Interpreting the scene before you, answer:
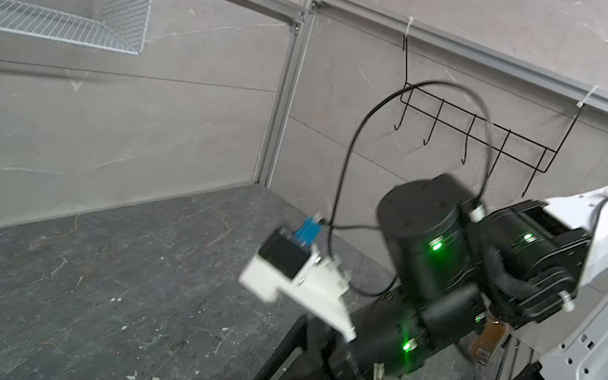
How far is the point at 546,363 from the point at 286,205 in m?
0.678

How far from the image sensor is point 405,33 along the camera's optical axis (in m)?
0.767

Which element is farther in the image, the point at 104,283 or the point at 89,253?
the point at 89,253

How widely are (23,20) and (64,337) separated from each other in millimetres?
356

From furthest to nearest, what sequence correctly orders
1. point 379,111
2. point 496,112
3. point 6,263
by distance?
point 379,111
point 496,112
point 6,263

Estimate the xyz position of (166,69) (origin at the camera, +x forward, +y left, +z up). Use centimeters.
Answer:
(75.6, 24.2, 20.9)

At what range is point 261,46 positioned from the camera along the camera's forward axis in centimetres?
89.2

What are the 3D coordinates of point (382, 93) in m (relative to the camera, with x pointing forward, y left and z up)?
(0.843, -0.186, 0.210)

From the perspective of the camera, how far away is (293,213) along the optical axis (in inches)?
36.99

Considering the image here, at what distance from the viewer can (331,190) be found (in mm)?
966

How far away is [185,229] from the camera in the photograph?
0.765m

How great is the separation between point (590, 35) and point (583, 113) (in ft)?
0.423

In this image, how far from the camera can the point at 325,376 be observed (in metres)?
0.247

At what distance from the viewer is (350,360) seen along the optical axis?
240 mm

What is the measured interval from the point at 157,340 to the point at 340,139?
575 mm

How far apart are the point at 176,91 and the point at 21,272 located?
375 mm

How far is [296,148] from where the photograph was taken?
1.016m

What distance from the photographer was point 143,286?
606mm

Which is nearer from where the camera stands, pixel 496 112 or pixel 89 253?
pixel 89 253

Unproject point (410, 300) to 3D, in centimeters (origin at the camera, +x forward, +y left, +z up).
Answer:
(26.9, -8.2, -7.8)

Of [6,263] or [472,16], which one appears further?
[472,16]

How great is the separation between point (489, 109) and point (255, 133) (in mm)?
577

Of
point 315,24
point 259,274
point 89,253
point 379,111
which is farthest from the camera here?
point 315,24
